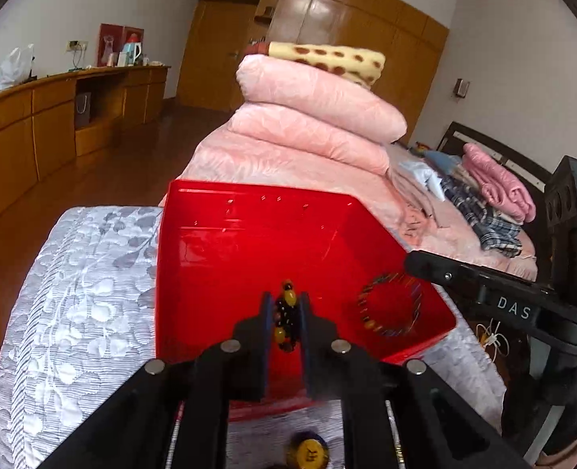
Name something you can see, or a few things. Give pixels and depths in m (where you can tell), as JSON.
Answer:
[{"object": "multicoloured bead bracelet", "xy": [390, 304]}, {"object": "grey leaf-patterned cloth", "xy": [76, 298]}, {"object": "red plastic tray", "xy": [204, 266], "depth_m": 0.250}, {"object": "yellow round pendant", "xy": [310, 452], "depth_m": 0.123}]

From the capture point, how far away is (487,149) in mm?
1622

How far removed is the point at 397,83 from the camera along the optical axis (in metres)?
2.685

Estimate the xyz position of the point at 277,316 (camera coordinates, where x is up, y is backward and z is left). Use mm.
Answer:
(-42, -121, 5)

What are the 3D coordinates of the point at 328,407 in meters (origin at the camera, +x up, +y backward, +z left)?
(-0.141, -0.162, -0.033)

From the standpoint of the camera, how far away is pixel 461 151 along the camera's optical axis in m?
1.977

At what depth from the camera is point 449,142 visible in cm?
217.4

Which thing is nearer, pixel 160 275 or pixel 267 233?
pixel 160 275

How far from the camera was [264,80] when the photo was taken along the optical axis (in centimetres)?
71.5

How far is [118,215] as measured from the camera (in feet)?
0.877

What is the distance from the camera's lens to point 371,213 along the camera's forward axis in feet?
1.022

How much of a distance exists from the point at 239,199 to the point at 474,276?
253 mm

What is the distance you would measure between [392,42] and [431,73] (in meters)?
0.721

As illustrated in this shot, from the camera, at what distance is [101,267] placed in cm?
20.0

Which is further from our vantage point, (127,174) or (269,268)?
(127,174)

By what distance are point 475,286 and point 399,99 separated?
3624mm

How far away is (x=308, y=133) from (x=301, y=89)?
16.5cm

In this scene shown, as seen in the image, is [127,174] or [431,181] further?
[127,174]
